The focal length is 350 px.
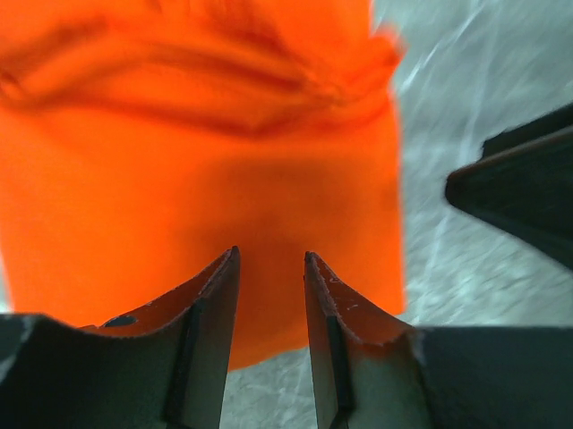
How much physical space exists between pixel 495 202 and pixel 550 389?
0.10 metres

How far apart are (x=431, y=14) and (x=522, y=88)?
0.317 ft

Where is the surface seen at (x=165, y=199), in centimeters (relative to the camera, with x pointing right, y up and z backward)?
(-5.5, 0.8, -15.9)

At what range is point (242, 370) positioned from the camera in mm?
201

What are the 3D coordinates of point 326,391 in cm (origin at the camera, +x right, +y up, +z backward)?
(0.9, -3.8, -7.5)

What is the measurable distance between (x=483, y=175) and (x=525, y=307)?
232mm

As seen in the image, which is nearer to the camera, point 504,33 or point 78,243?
point 78,243

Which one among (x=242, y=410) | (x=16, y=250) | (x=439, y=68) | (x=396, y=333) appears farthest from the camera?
(x=439, y=68)

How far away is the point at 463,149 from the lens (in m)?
0.24

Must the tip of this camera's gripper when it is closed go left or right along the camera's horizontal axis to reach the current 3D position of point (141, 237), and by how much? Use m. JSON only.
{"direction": "left", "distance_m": 0.059}

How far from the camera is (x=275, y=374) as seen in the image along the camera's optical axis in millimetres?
209

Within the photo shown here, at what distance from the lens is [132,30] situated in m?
0.14

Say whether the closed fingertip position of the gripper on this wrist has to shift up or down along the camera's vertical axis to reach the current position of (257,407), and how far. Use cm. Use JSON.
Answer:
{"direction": "down", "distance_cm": 9.6}

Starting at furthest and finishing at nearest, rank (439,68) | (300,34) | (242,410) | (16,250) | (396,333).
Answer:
(439,68) → (242,410) → (300,34) → (16,250) → (396,333)

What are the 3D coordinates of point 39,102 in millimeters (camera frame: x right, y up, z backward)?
(-99, 46, -140)

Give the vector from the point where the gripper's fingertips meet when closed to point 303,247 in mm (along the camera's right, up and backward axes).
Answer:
(15, 2, -33)

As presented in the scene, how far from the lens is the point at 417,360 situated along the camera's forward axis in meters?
0.03

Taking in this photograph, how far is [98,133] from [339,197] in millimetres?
117

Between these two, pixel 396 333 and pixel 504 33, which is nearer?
pixel 396 333

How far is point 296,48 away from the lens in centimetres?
16.7

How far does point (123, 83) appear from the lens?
0.15 meters

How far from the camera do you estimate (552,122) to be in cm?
12.8

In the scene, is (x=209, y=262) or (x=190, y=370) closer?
(x=190, y=370)

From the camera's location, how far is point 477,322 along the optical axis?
266mm

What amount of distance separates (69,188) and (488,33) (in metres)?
0.28

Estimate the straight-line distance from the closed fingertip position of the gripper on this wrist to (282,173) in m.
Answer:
0.05

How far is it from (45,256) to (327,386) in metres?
0.14
